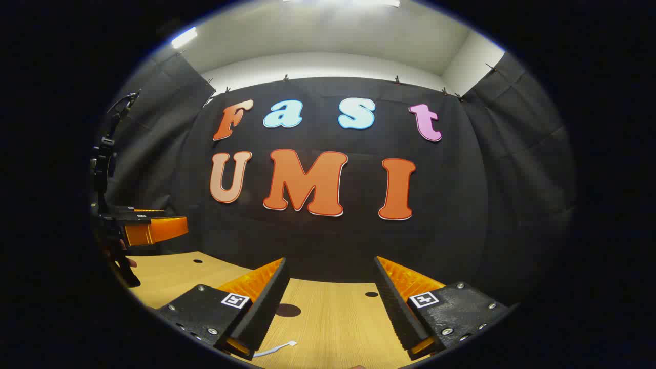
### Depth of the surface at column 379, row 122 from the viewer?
~70.3 centimetres

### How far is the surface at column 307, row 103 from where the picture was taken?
~75.8 centimetres

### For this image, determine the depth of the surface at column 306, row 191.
~67.4 centimetres

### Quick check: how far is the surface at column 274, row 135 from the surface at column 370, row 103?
~52.7 centimetres

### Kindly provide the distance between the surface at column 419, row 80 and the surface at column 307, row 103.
~80.1 centimetres

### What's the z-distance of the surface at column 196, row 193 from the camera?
~72.5 centimetres

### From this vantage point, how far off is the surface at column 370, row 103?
~72.7 centimetres

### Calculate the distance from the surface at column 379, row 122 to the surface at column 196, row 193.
~108.5 centimetres

